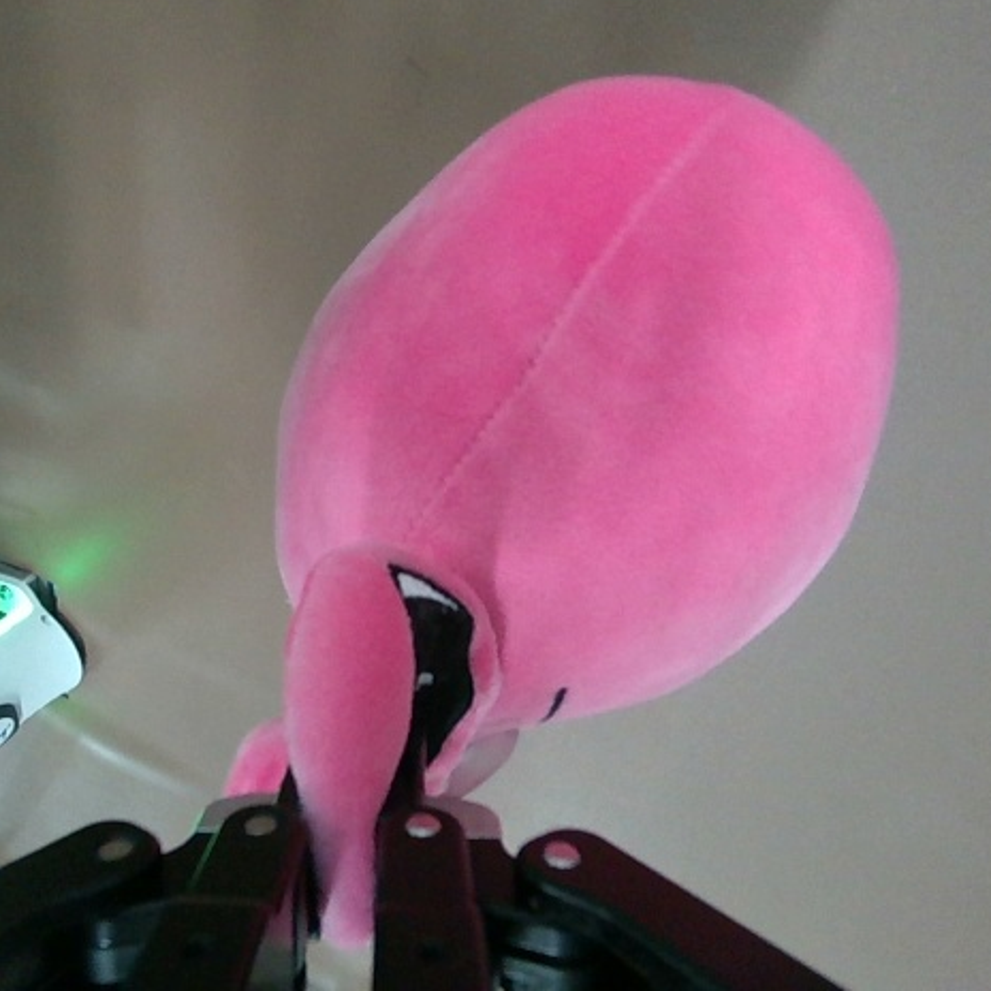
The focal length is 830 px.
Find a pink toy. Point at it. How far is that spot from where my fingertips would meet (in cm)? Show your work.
Where the fingertips would meet: at (362, 800), depth ≈ 16.4 cm
Pink toy: at (586, 402), depth ≈ 15.9 cm
Ahead = object depth − fingertip depth = 15.9 − 16.4 = -0.5 cm
Right of the fingertips ≈ 4.3 cm
Down from the fingertips ≈ -7.9 cm
Total distance = √(ahead² + right² + down²) = √((-0.5)² + 4.3² + (-7.9)²) = 9.0 cm
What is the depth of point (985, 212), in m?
0.367
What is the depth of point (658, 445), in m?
0.161
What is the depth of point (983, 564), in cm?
45.0
